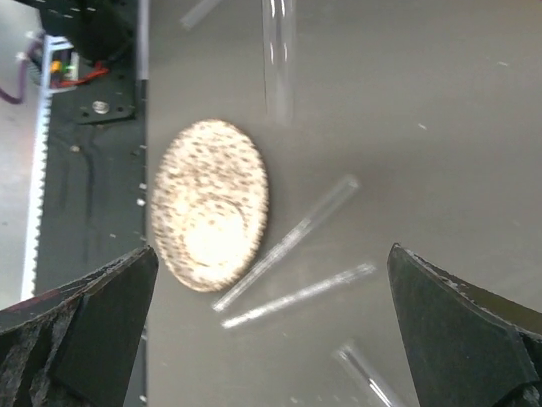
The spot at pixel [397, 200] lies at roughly 36.8 centimeters from the camera.
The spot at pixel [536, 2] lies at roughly 39.9 centimeters from the camera.
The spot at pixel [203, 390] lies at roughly 35.0 centimeters from the camera.
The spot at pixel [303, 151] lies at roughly 39.5 centimeters from the camera.
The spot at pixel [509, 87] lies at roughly 38.0 centimeters from the camera.
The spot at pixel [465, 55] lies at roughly 39.5 centimeters from the camera.
